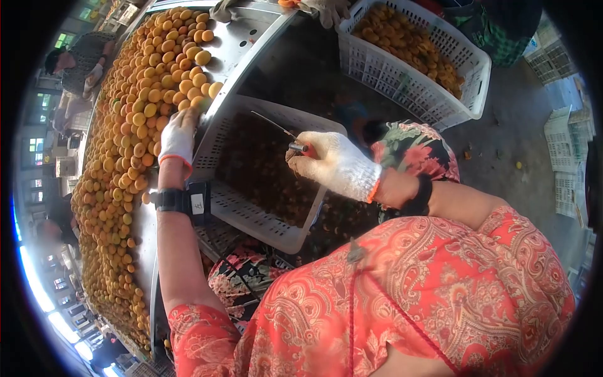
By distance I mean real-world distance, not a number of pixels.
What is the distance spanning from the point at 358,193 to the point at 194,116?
1.014 ft

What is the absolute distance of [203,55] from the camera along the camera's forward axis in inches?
13.44

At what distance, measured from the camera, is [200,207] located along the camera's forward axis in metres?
0.262

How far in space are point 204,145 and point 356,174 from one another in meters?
0.701

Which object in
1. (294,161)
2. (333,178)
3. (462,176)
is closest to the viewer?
(333,178)

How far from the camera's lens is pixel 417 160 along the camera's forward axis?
254 millimetres

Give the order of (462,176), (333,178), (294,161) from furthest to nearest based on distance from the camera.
(462,176)
(294,161)
(333,178)

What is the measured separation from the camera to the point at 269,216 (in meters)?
0.662

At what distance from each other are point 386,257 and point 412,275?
0.121 feet

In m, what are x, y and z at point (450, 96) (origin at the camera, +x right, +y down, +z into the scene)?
(0.411, -0.257, 0.399)

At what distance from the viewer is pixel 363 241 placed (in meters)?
0.226

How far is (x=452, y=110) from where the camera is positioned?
0.449 metres

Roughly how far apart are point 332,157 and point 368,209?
53.1 centimetres

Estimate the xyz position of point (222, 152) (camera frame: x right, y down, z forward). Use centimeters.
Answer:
(-39.3, -15.1, 81.4)

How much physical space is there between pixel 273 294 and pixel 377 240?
0.506ft

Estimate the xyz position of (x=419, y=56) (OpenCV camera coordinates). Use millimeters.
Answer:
(424, -492, 519)

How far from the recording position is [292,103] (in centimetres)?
77.2

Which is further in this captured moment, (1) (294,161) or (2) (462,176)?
(2) (462,176)

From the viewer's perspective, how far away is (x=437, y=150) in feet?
0.781

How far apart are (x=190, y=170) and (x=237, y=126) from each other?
0.521 meters

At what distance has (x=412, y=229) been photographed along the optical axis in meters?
0.186

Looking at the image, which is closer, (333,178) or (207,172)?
(333,178)
